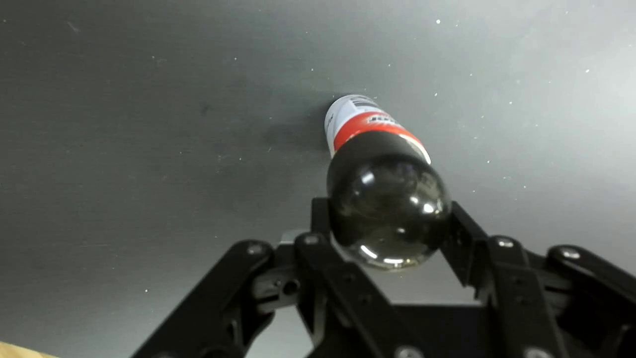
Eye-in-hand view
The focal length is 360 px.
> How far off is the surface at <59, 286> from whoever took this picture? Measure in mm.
The surface at <59, 286> sits about 387 millimeters away.
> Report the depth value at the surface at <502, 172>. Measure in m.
Approximately 0.360 meters.
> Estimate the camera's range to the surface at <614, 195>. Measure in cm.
The surface at <614, 195> sits about 37.4 centimeters away.
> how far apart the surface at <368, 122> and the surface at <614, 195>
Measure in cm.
That's roughly 31.9 centimeters.
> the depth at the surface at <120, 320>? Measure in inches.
Maybe 16.1 inches.
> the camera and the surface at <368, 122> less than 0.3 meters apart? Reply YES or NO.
YES
